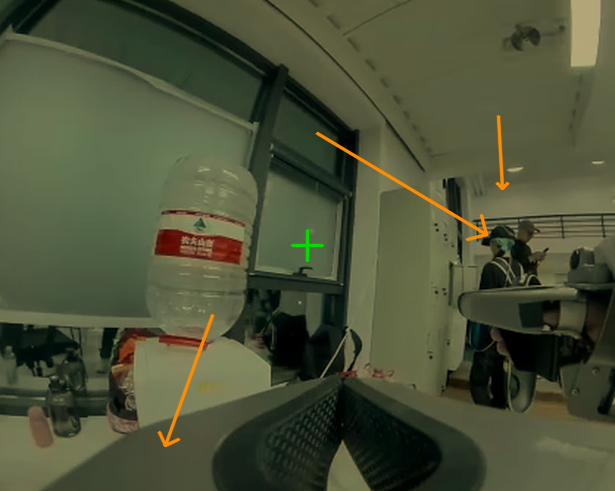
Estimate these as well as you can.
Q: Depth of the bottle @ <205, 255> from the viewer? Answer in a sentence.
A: It's about 0.45m away.
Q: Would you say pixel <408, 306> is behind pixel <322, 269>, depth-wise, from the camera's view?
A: no
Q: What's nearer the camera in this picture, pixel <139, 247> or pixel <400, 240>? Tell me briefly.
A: Should be pixel <139, 247>.
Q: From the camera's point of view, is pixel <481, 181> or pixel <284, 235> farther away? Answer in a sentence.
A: Pixel <481, 181> is further.
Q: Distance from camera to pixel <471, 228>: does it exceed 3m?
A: yes
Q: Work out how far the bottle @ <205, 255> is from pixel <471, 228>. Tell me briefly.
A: Best guess: 6.74m.
